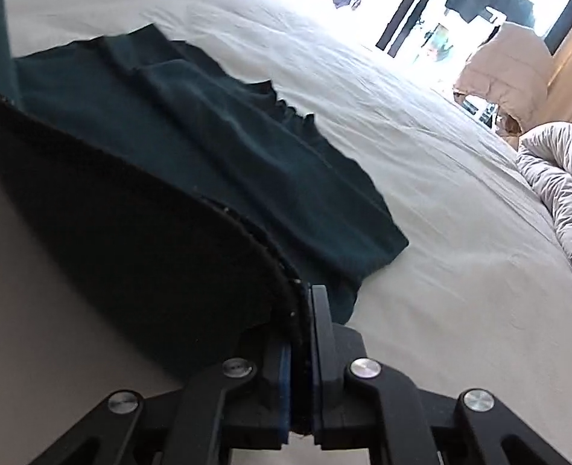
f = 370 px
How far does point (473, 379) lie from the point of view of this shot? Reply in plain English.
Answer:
Along the camera's viewing axis, point (473, 379) is 29.7 cm out.
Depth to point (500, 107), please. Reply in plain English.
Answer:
The range from the camera to point (500, 107) is 161.7 cm.
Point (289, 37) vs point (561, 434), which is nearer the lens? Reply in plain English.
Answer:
Of point (289, 37) and point (561, 434), the one in front from the camera's view is point (561, 434).
